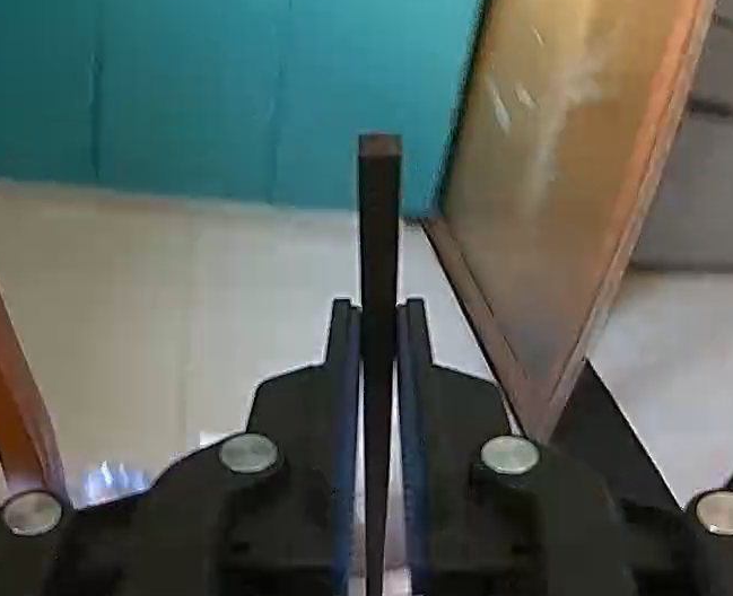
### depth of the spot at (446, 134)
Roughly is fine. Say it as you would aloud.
one hundred sixty-seven centimetres

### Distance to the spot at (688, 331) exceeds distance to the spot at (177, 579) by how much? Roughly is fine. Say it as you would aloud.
one hundred fifty-nine centimetres

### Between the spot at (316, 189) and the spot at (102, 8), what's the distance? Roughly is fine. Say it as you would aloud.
sixty-eight centimetres

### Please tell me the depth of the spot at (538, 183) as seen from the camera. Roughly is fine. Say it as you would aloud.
one hundred twenty-seven centimetres

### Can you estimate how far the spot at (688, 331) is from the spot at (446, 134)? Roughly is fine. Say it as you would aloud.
eighty-one centimetres

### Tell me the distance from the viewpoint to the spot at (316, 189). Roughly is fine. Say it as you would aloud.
one hundred seventy centimetres

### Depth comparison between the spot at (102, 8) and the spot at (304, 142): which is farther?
the spot at (304, 142)

